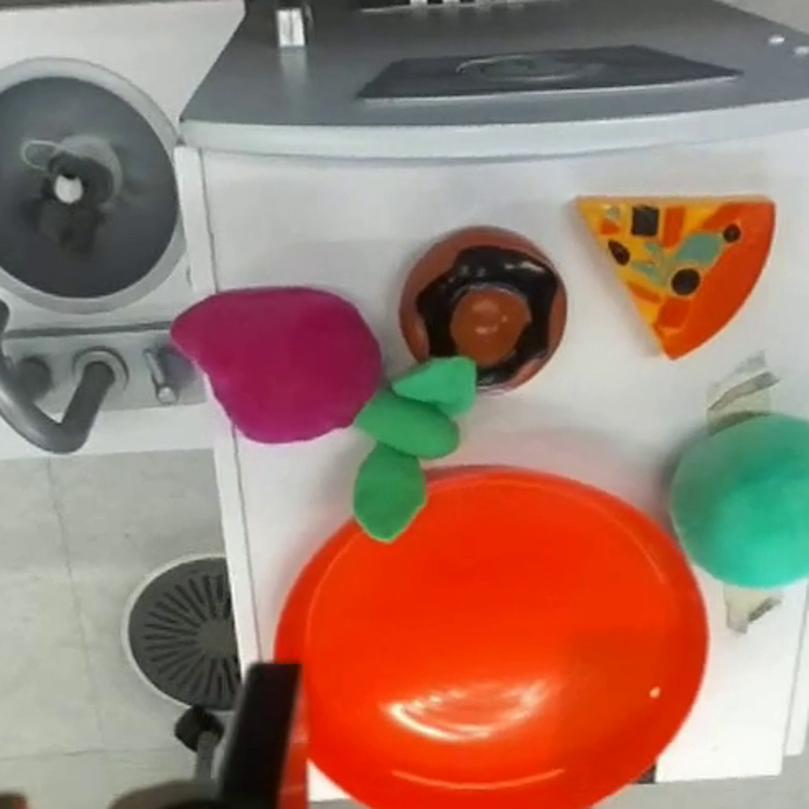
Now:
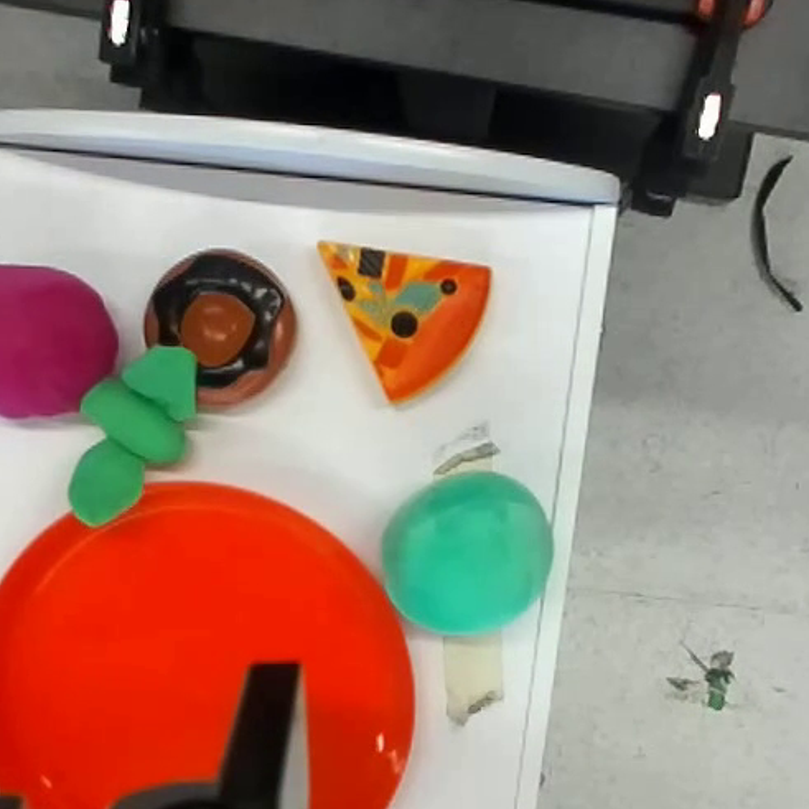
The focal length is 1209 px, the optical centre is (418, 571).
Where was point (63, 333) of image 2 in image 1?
[332, 364]
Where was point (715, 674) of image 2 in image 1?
hidden
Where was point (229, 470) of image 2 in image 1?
[497, 443]
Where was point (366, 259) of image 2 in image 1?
[639, 218]
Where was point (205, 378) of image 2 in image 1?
[482, 376]
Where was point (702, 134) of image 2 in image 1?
out of view
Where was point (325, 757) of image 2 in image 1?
[617, 680]
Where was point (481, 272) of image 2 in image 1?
[765, 208]
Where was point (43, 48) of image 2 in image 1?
out of view
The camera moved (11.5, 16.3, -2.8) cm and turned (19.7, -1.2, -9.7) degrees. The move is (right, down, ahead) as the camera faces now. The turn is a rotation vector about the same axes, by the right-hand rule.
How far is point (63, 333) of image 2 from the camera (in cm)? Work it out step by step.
Match in image 1: (332, 364)
Lens distortion: small
Without the rotation = (332, 364) rotated by (-19.7, 1.2, 9.7) degrees = (358, 772)
Disparity in y = 772 − 333 = 439 px
Pixels from centre = 772 − 571 = 201 px
Depth = (focal length × move down − pixels from centre × move ahead) ÷ disparity = (1209 × 16.3 − 201 × (-2.8)) ÷ 439 = (19706.7 − (-562.8)) ÷ 439 = 20269.5 ÷ 439 = 46.2 cm
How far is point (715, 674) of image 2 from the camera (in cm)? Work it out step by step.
Match in image 1: hidden, so can't triangulate
Depth ≈ 137.8 cm
